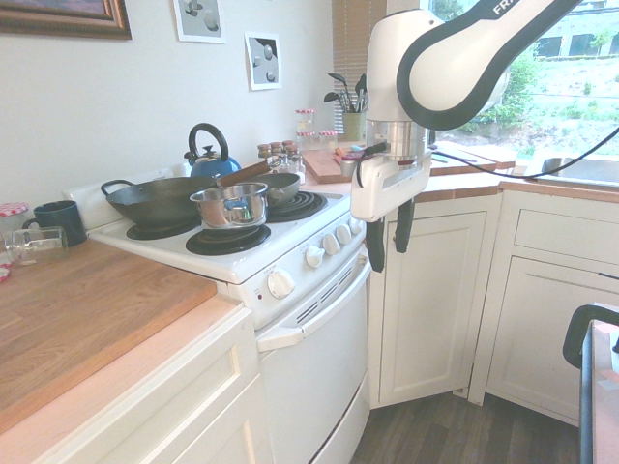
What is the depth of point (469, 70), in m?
0.364
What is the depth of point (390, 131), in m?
0.507
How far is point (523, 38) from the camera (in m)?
0.345
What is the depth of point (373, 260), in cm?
58.3
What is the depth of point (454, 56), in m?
0.365
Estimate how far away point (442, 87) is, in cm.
37.6
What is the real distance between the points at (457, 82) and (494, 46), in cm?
4.2
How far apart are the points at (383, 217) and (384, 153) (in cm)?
9.0
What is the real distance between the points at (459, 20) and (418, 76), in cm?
6.0
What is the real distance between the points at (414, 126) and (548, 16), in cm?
19.1
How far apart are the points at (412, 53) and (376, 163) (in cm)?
13.9
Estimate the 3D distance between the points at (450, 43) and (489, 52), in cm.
3.7
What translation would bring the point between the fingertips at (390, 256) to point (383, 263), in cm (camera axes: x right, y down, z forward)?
-2.0, 0.7, -4.3
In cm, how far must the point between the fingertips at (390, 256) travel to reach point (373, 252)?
5.8
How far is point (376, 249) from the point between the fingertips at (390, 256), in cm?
6.3
